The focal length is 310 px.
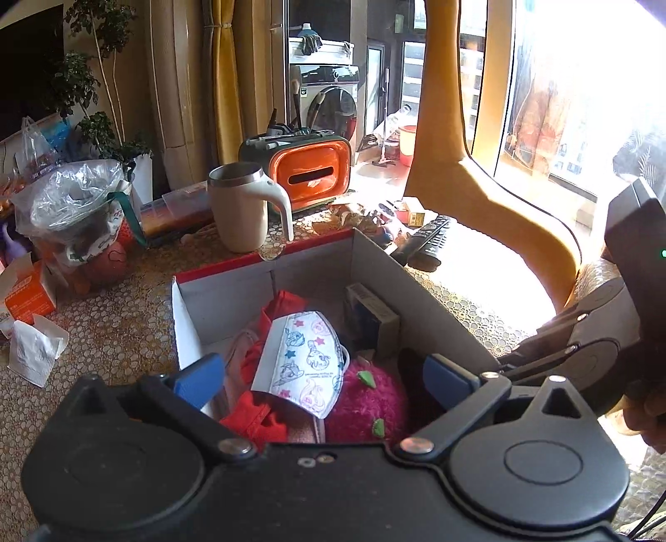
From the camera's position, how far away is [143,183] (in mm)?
1364

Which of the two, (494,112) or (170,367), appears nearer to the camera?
(170,367)

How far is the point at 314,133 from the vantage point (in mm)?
504

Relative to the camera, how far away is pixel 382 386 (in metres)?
0.22

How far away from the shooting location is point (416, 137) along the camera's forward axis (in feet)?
2.76

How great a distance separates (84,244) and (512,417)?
519 millimetres

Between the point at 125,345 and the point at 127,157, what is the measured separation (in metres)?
1.35

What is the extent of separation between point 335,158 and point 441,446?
1.813ft

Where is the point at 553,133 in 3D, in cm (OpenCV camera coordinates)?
(155.6, -103.6, 152.2)

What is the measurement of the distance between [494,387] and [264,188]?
39.8cm

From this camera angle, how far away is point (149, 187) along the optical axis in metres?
1.41

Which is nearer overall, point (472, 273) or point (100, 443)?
point (100, 443)

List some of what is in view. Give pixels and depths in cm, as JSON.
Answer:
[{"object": "plastic bag", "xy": [71, 200], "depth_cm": 31.5}, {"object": "cream mug", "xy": [242, 209], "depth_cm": 42.3}, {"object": "red cloth", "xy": [283, 304], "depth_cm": 29.1}, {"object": "small carton", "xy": [371, 321], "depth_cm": 30.0}, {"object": "red-edged cardboard box", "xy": [416, 300], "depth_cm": 27.2}, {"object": "orange tissue holder", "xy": [312, 171], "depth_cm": 52.9}]

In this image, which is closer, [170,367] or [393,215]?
[170,367]

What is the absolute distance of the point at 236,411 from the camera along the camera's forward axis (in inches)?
7.23

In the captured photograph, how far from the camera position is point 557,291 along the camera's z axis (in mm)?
736

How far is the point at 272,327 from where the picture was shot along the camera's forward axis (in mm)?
261

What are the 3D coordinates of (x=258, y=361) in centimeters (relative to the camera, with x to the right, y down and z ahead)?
(-5.5, 6.2, 23.8)
